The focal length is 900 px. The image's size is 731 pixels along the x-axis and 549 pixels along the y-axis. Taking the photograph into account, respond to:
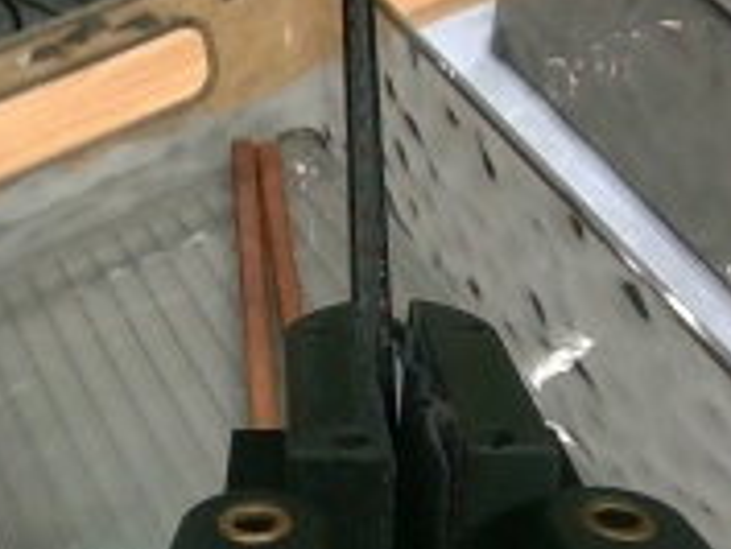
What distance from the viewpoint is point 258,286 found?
0.272 metres

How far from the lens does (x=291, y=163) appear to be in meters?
0.310

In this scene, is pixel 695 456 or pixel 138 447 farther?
pixel 138 447

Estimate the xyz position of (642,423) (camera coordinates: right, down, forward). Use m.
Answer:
(0.065, 0.035, 0.215)

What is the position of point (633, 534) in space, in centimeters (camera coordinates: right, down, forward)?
(2.1, 2.1, 7.2)

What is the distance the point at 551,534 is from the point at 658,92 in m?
0.224

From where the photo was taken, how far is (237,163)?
0.982 feet

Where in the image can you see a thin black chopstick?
(361, 84)

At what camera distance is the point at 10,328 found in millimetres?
270

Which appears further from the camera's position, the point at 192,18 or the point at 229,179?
the point at 229,179

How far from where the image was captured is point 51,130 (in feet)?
1.068

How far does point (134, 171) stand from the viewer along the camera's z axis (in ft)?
0.968

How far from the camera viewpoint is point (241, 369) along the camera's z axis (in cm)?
26.2

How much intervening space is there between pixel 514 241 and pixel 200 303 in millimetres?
100

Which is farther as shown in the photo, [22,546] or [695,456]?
[22,546]

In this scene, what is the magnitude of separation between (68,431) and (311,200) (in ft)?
0.358

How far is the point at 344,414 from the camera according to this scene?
0.084 meters

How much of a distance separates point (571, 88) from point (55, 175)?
17.1 centimetres
